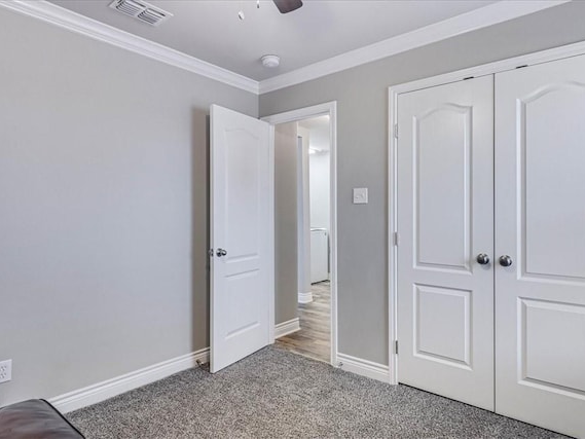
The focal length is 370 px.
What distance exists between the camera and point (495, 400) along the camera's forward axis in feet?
7.28

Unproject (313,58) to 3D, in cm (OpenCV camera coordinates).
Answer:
(16, -129, 291)

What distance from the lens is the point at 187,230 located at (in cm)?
294

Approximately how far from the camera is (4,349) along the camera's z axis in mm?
2034

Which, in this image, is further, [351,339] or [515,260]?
[351,339]

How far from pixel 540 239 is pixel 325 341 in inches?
84.3

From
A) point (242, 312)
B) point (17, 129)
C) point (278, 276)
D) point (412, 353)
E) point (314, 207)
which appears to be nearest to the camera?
point (17, 129)

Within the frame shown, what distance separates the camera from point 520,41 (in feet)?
6.99

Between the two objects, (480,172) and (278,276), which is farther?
(278,276)

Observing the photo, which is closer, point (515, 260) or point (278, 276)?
point (515, 260)

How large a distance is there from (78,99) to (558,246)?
2977 millimetres

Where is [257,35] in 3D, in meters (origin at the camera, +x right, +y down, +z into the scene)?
(-0.24, -1.28, 2.54)

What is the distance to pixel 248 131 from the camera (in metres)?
3.15

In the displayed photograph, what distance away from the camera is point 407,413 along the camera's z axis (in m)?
2.24

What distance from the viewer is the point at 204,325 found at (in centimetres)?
308

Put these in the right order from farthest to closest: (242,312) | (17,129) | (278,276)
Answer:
(278,276) → (242,312) → (17,129)

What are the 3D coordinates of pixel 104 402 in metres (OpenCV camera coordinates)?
(-1.23, 1.19, 2.39)

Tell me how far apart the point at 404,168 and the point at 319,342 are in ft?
6.26

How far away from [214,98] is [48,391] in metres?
2.41

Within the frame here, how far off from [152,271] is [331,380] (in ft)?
5.09

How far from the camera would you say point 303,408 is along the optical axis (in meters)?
2.31

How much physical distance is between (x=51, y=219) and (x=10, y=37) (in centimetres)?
104

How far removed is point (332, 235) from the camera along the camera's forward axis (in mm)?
2979
